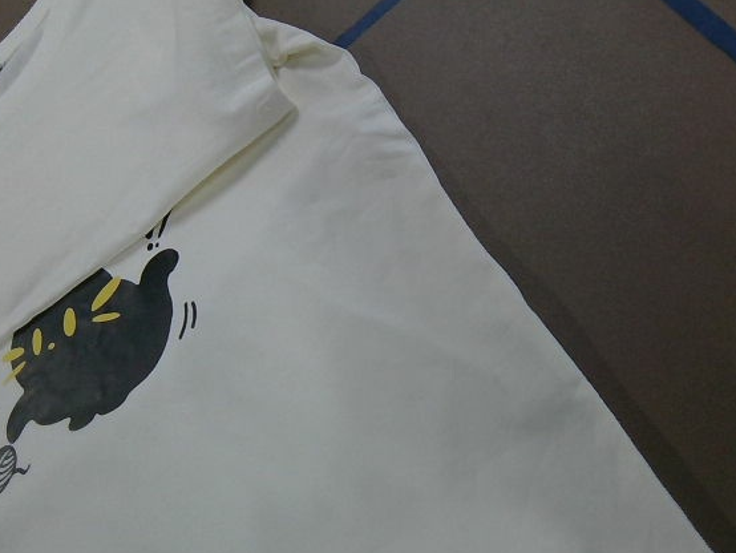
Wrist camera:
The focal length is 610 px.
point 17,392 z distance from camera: 401 mm
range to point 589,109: 273 mm
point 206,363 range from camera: 332 mm
